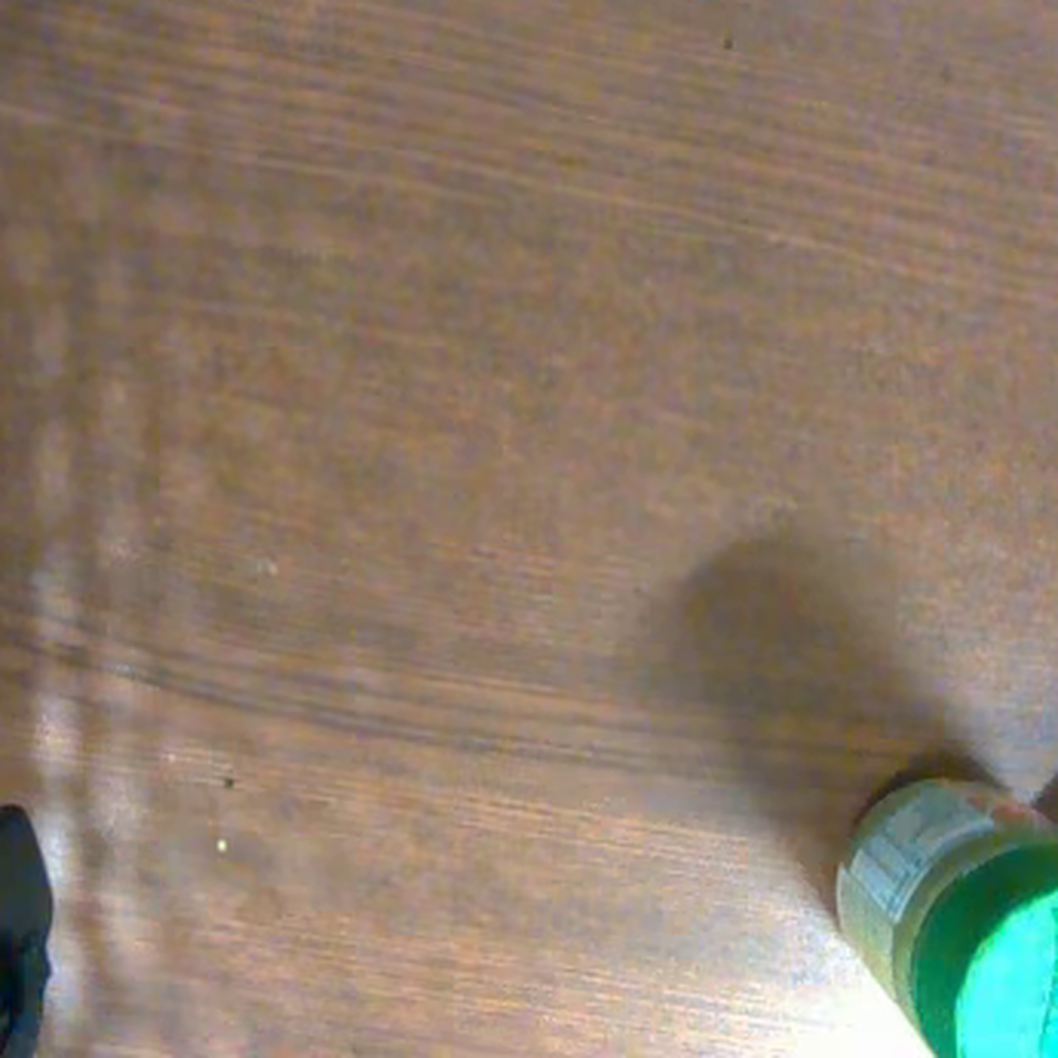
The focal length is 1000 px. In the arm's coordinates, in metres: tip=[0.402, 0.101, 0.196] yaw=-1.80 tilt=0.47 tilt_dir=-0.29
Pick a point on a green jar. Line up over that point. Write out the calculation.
Green jar: pixel (970, 893)
Where the gripper would land: (528, 631)
Offset right in the image ≈ 0.106 m
Offset up in the image ≈ -0.054 m
Image right, in the arm's axes = (cos(yaw), sin(yaw)) = (cos(-1.80), sin(-1.80)) = (-0.227, -0.974)
Image up, in the arm's axes = (-sin(yaw), cos(yaw)) = (0.974, -0.227)
Move = offset right · image right + offset up · image up = 0.106 · (-0.227, -0.974) + (-0.054) · (0.974, -0.227) = (-0.077, -0.091) m
New position = tip + move = (0.402, 0.101) + (-0.077, -0.091) = (0.325, 0.010) m
Distance to move = √((-0.077)² + (-0.091)²) = 0.119 m
Already lined up (within 0.02 m)? 0.119 ≥ 0.02, so no
